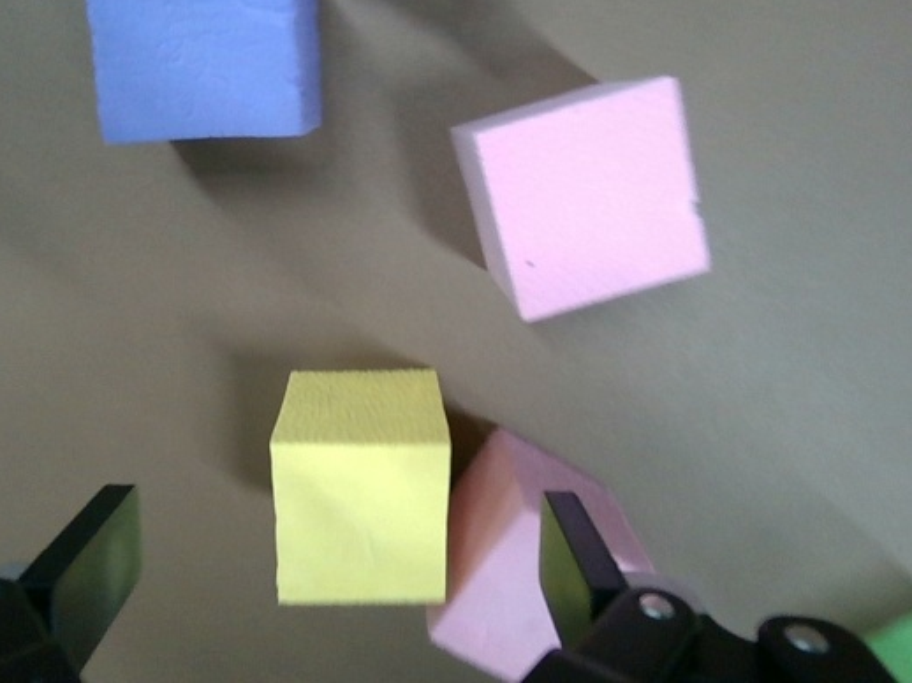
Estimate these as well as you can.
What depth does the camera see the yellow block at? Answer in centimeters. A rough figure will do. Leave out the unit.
23

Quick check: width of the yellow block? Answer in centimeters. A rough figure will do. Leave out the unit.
6

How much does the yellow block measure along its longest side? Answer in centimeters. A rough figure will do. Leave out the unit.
9

